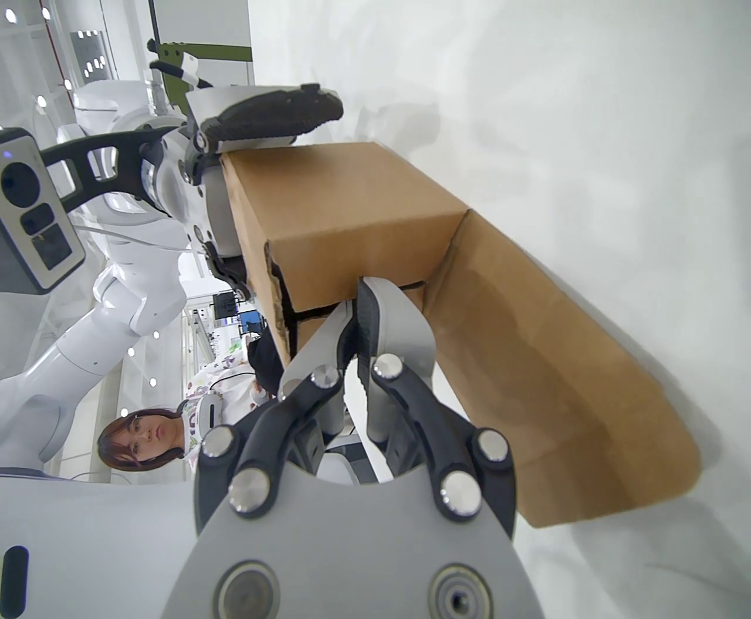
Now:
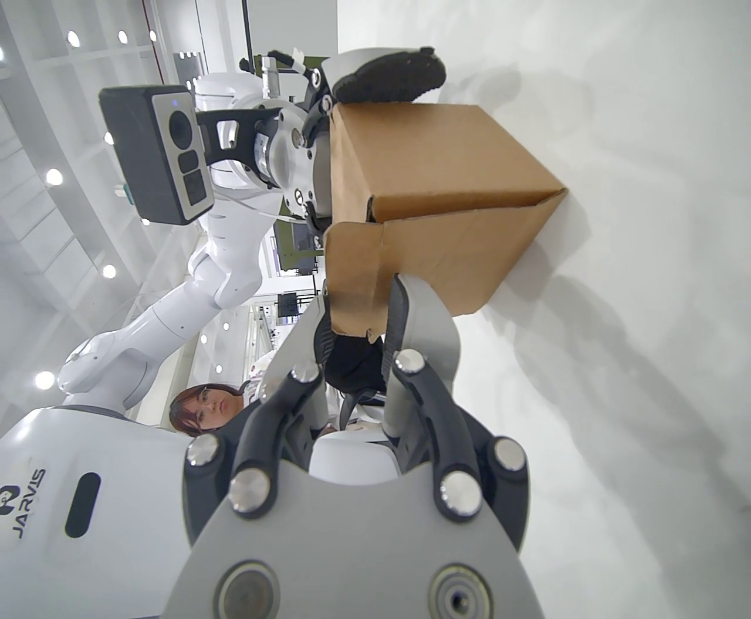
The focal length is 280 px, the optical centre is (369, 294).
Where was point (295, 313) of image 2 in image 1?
[235, 313]
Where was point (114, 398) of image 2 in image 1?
[27, 453]
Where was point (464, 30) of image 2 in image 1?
[377, 50]
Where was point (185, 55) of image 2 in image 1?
[85, 34]
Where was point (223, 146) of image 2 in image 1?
[100, 178]
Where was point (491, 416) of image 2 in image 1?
hidden
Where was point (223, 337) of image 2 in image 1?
[154, 347]
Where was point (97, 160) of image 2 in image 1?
out of view
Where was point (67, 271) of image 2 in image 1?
out of view
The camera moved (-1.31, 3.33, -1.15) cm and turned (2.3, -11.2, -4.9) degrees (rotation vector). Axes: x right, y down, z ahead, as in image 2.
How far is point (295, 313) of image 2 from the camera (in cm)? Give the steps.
In image 1: (235, 313)
Lens distortion: small
Corrected for the turn = (235, 313) rotated by (-2.3, 11.2, 4.9) degrees = (295, 314)
Parallax in y = 314 - 313 = 1 px, too small to triangulate
Depth ≈ 595.8 cm
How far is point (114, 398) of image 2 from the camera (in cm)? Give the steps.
In image 1: (27, 453)
Lens distortion: too large to triangulate
Depth ≈ 44.6 cm
